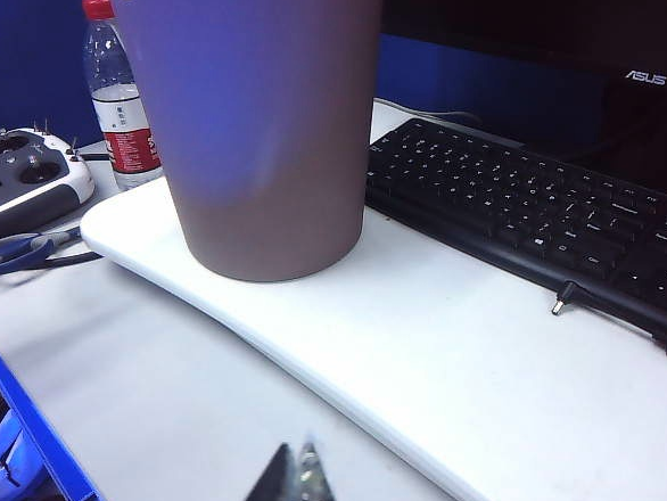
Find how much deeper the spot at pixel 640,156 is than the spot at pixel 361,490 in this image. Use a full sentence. The depth of the spot at pixel 640,156 exceeds that of the spot at pixel 361,490 by 5.5 inches.
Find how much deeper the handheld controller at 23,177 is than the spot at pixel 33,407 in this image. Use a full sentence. The depth of the handheld controller at 23,177 exceeds that of the spot at pixel 33,407 by 7.8 inches.
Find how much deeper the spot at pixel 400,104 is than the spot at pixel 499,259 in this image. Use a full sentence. The depth of the spot at pixel 400,104 exceeds that of the spot at pixel 499,259 by 13.1 inches.
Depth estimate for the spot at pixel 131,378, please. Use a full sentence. The distance from the camera to the spot at pixel 131,378 comes out to 16.3 inches.
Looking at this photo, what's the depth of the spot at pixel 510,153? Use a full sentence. The z-distance from the camera to the spot at pixel 510,153 is 21.0 inches.
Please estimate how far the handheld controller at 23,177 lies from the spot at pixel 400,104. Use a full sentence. The vector from the handheld controller at 23,177 to the spot at pixel 400,104 has a length of 19.8 inches.
